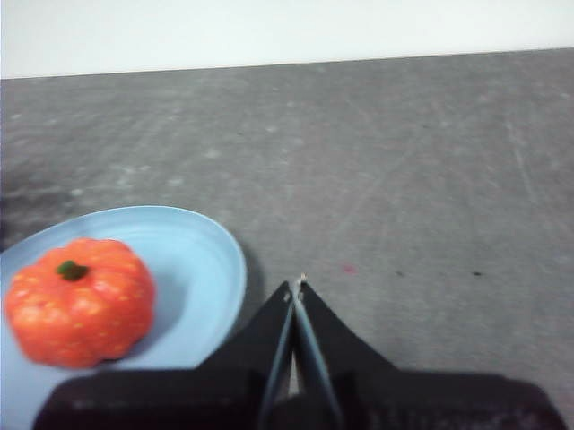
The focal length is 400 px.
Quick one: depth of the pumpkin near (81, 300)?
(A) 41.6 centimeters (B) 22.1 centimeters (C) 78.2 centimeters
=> B
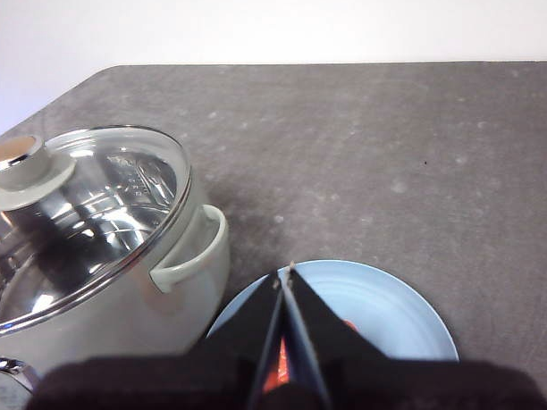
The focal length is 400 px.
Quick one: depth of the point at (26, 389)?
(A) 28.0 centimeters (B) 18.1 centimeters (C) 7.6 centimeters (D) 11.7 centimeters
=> A
